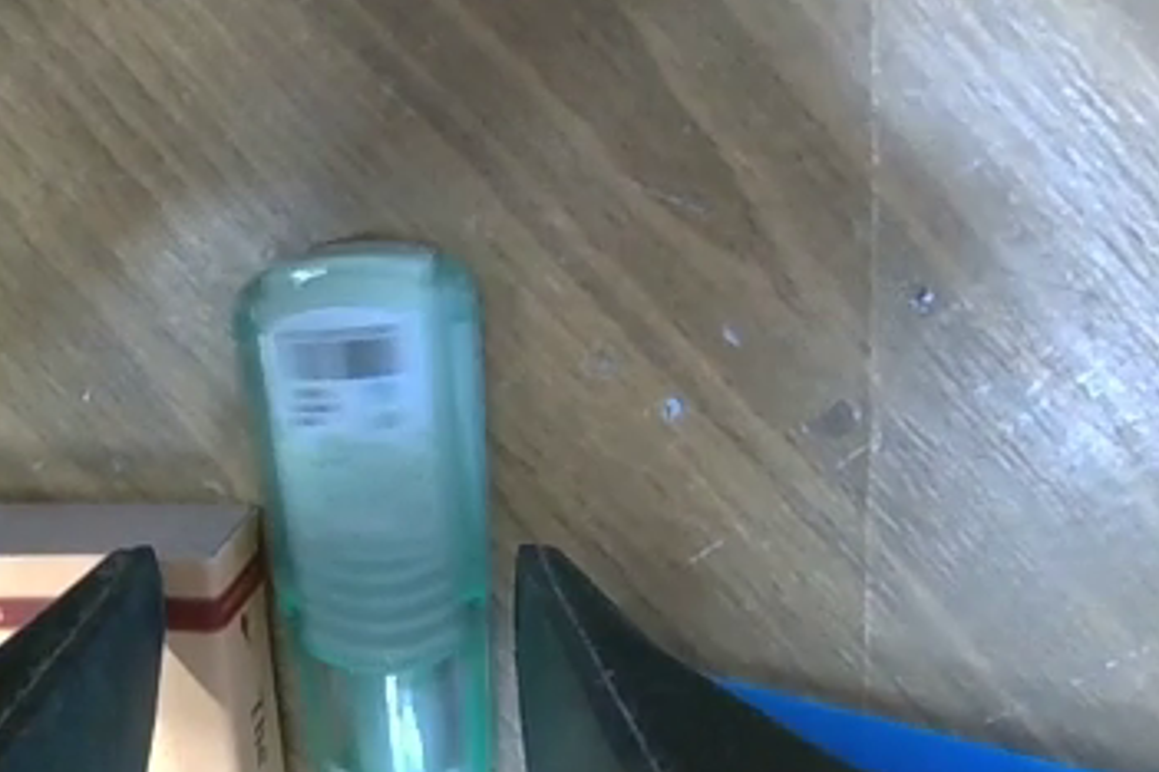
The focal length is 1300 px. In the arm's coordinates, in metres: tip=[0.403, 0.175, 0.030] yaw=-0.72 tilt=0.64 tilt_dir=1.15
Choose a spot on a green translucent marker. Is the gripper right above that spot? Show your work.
Green translucent marker: pixel (374, 565)
Spot straight below the gripper: (338, 573)
Error right in the picture ~ 0.004 m
Error up in the picture ~ 0.002 m
Picture right, in the arm's axes = (cos(yaw), sin(yaw)) = (cos(-0.72), sin(-0.72)) = (0.752, -0.659)
Picture up, in the arm's axes = (-sin(yaw), cos(yaw)) = (0.659, 0.752)
Move = error right * picture right + error up * picture up = 0.004 * (0.752, -0.659) + 0.002 * (0.659, 0.752) = (0.004, -0.001) m
Goal = tip + move = (0.403, 0.175) + (0.004, -0.001) = (0.407, 0.174) m
Length of the move = sqrt(0.004**2 + (-0.001)**2) = 0.004 m
Lined up (within 0.02 m)? 0.004 < 0.02, so yes
